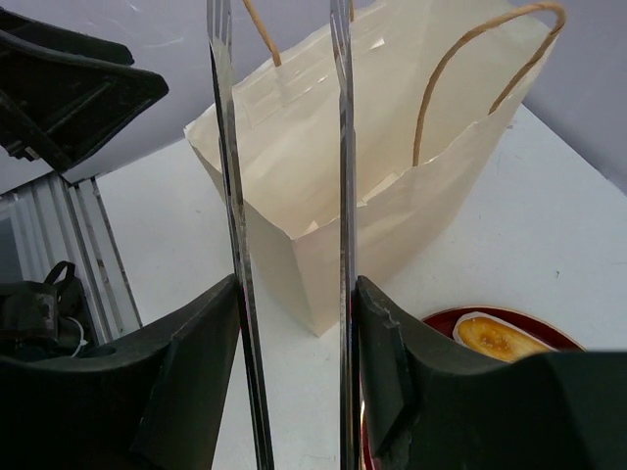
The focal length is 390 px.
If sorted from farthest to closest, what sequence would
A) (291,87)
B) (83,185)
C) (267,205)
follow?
1. (83,185)
2. (267,205)
3. (291,87)

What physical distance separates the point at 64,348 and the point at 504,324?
0.540 m

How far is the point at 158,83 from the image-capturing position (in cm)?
24.4

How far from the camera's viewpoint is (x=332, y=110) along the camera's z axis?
383 millimetres

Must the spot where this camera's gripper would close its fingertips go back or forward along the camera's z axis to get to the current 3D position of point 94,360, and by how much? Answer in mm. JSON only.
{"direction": "back", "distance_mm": 84}

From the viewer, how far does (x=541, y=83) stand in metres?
0.607

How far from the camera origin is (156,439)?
0.070 metres

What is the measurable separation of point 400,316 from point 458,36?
13.31 inches

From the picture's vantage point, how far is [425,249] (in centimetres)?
54.4

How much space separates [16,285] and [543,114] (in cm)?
78.3

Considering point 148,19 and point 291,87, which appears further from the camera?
point 148,19

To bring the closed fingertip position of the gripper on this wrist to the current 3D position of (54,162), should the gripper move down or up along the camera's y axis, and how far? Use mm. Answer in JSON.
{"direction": "up", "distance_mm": 62}

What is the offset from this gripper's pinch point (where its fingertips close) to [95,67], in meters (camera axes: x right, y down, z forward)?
(-0.117, -0.115, 0.065)

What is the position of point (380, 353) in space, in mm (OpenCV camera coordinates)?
(16, 27, 90)

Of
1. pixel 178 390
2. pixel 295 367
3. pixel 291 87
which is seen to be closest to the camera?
pixel 178 390

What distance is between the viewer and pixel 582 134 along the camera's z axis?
586mm

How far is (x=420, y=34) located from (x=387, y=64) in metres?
0.040

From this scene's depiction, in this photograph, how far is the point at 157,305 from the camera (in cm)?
54.2

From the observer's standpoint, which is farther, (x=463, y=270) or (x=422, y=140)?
(x=463, y=270)

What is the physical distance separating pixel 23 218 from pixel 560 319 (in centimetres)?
82.3

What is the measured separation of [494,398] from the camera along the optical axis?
42 mm

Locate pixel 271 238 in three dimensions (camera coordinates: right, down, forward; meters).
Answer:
(-0.028, -0.002, 0.260)

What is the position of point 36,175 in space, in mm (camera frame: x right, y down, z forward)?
(-468, -110, 641)

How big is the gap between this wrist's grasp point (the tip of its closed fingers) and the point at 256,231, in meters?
0.137

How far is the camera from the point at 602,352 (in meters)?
0.034

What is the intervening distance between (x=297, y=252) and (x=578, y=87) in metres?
0.556

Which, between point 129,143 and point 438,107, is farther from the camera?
point 129,143
